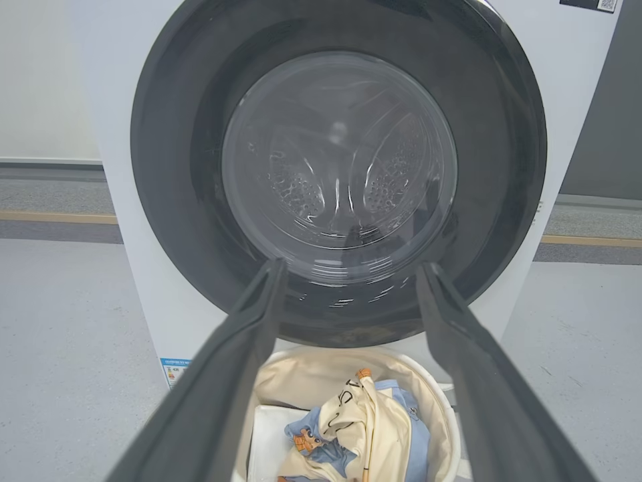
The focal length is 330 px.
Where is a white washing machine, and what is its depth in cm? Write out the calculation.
Position in the image: (338, 134)
Edges: (111, 191), (557, 191)
Size in the image = 557 - 111 = 446 px
Actual size: about 60.2 cm
Depth = focal length * actual size / size in the image = 330 * 60.2 / 446 = 44.5 cm
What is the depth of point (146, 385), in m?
0.682
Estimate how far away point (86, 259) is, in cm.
108.9
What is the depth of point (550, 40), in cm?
36.2
